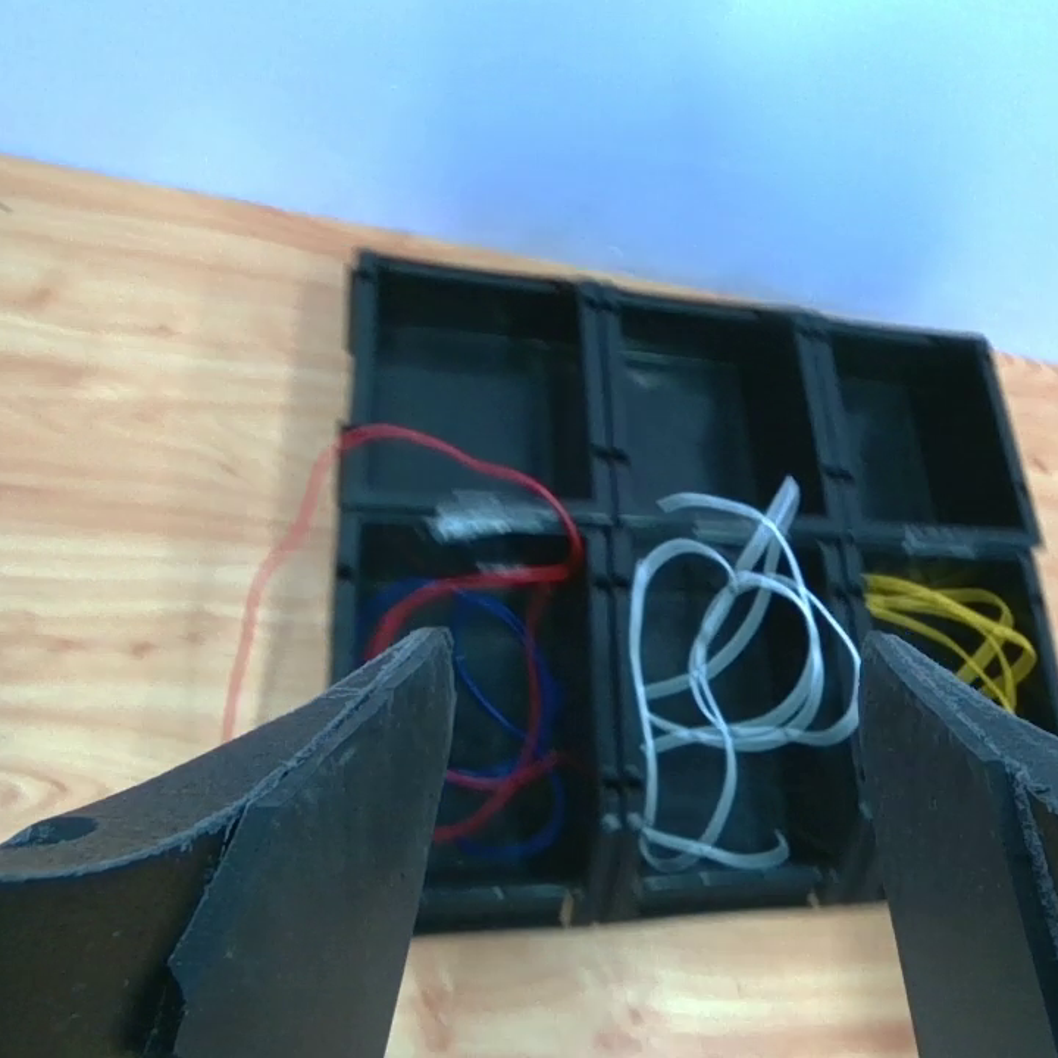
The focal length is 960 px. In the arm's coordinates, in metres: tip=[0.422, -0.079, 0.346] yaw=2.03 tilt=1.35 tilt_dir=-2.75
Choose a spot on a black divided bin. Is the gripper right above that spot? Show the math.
Black divided bin: pixel (487, 886)
Spot straight below the gripper: (431, 890)
Error right in the picture ≈ 0.019 m
Error up in the picture ≈ -0.002 m
Picture right, in the arm's axes = (cos(yaw), sin(yaw)) = (cos(2.03), sin(2.03)) = (-0.443, 0.896)
Picture up, in the arm's axes = (-sin(yaw), cos(yaw)) = (-0.896, -0.443)
Move = error right · picture right + error up · picture up = 0.019 · (-0.443, 0.896) + (-0.002) · (-0.896, -0.443) = (-0.007, 0.018) m
New position = tip + move = (0.422, -0.079) + (-0.007, 0.018) = (0.415, -0.061) m
Distance to move = √((-0.007)² + 0.018²) = 0.019 m
Lined up (within 0.02 m)? 0.019 < 0.02, so yes
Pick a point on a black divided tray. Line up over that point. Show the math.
Black divided tray: pixel (591, 428)
Spot straight below the gripper: (431, 890)
Error right in the picture ≈ 0.042 m
Error up in the picture ≈ 0.201 m
Picture right, in the arm's axes = (cos(yaw), sin(yaw)) = (cos(2.03), sin(2.03)) = (-0.443, 0.896)
Picture up, in the arm's axes = (-sin(yaw), cos(yaw)) = (-0.896, -0.443)
Move = error right · picture right + error up · picture up = 0.042 · (-0.443, 0.896) + 0.201 · (-0.896, -0.443) = (-0.199, -0.051) m
New position = tip + move = (0.422, -0.079) + (-0.199, -0.051) = (0.223, -0.130) m
Distance to move = √((-0.199)² + (-0.051)²) = 0.205 m
Lined up before moving (within 0.02 m)? 0.205 ≥ 0.02, so no
